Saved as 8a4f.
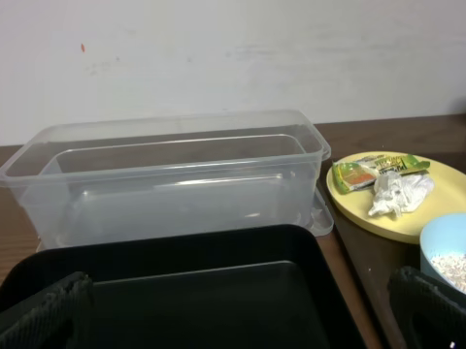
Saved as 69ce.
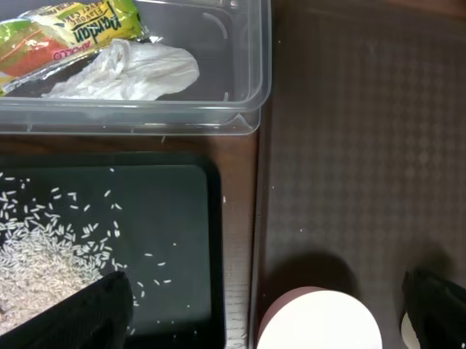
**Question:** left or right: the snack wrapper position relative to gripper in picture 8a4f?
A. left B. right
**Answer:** B. right

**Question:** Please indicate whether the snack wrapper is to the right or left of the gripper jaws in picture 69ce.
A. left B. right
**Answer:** A. left

